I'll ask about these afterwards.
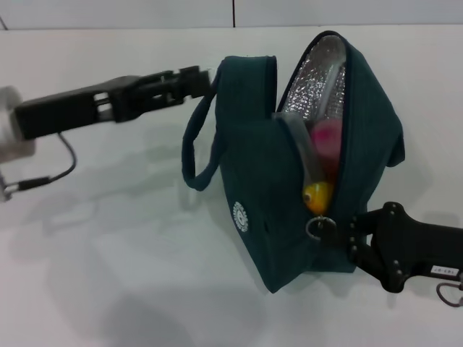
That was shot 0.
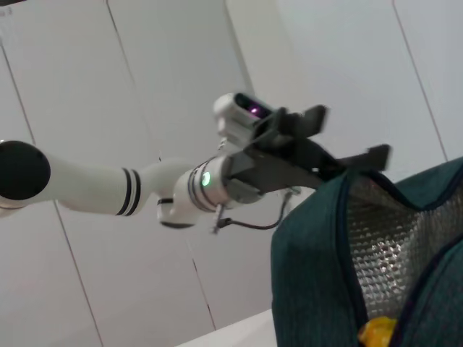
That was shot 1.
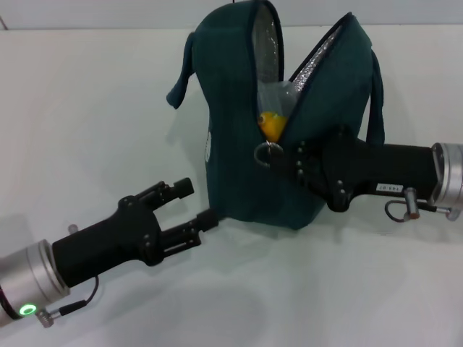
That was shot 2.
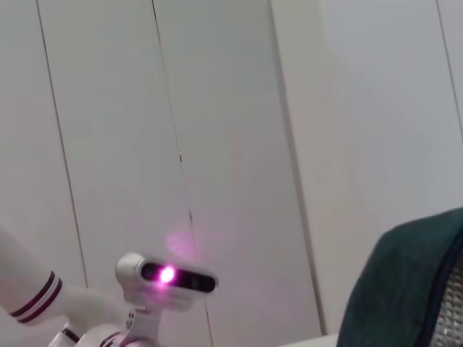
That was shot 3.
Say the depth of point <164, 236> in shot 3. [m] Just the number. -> 1.35
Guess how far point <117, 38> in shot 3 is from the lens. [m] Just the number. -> 1.32
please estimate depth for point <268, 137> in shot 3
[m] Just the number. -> 1.32
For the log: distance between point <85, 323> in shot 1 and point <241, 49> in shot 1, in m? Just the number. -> 0.98
